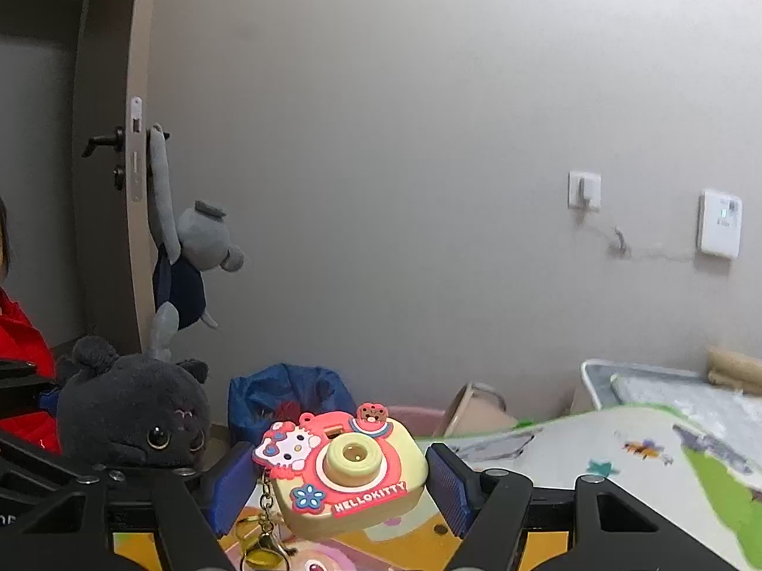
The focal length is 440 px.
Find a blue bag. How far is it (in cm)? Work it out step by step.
Location: (279, 392)
Edge pixels: (228, 416), (341, 380)
Span in pixels = √((341 - 228)² + (416 - 380)²) = 119 px
Physical span ≈ 33.1 cm
Depth = focal length · physical span / span in pixels = 440 · 33.1 / 119 = 122.4 cm
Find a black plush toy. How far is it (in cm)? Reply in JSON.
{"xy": [136, 410], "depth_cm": 18.1}
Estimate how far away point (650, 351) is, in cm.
92.9
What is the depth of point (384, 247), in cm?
113.5
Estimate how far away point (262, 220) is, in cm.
124.1
